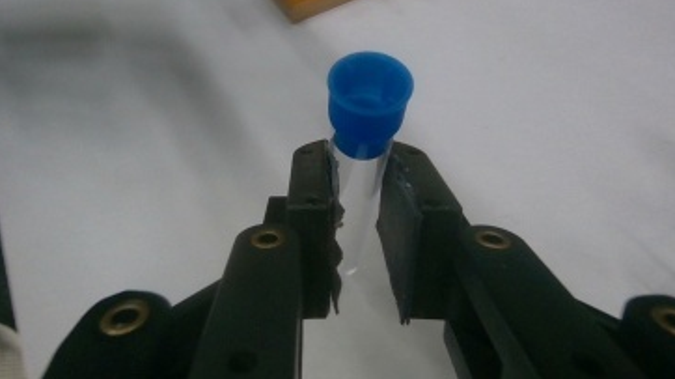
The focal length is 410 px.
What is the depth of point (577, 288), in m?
0.20
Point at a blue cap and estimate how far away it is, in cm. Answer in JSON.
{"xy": [370, 81], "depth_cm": 7.7}
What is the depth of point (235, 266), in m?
0.07
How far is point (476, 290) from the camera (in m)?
0.06
